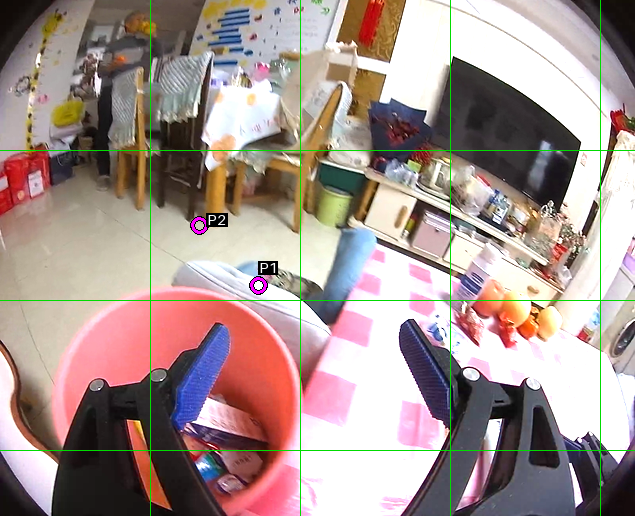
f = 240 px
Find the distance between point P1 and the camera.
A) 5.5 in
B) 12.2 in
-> B)
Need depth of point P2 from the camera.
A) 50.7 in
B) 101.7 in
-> A)
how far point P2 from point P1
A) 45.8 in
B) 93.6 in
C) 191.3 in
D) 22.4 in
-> A)
